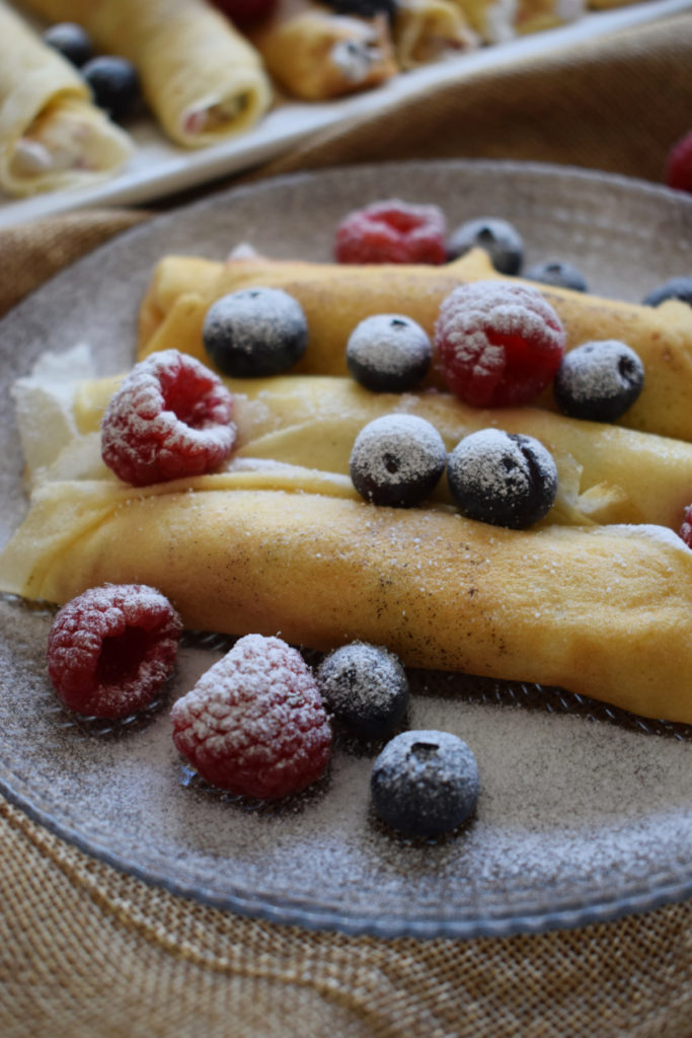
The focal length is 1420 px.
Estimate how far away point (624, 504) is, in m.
0.214
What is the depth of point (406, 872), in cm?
18.0
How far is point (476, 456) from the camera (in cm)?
20.3
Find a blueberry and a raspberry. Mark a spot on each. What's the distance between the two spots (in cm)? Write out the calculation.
Blueberry: at (425, 783), depth ≈ 18.1 cm
Raspberry: at (254, 722), depth ≈ 18.4 cm
Difference in the image plane ≈ 2.3 cm
Depth difference = 18.4 - 18.1 = 0.3 cm
Total distance = √(difference in the image plane² + depth difference²) = √(2.3² + 0.3²) = 2.3 cm
